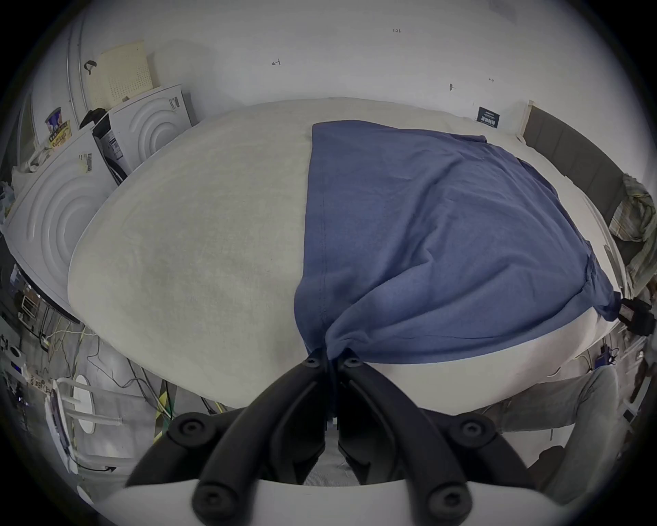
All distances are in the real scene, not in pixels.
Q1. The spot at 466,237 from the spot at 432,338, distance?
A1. about 12.4 centimeters

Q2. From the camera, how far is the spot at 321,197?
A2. about 22.3 centimeters

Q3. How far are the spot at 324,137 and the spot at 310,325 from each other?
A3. about 34.1 centimeters

